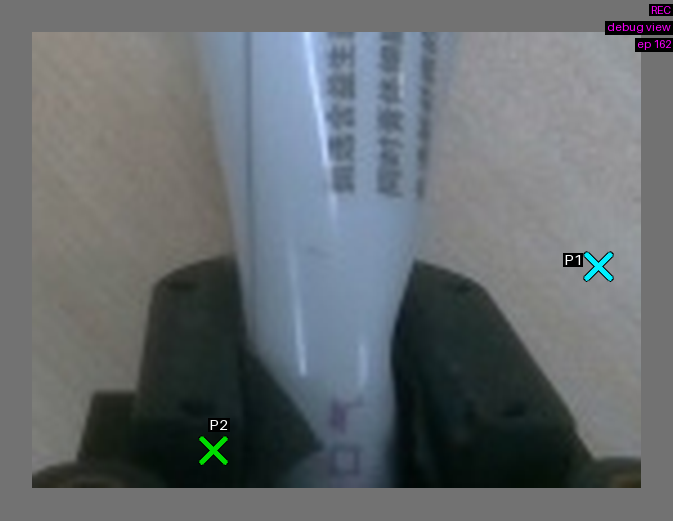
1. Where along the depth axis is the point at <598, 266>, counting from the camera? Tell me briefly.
It's 12.2 centimetres away.
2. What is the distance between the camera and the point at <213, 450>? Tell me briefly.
Around 7.2 centimetres.
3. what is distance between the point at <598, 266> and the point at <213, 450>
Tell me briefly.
That's roughly 6.6 centimetres.
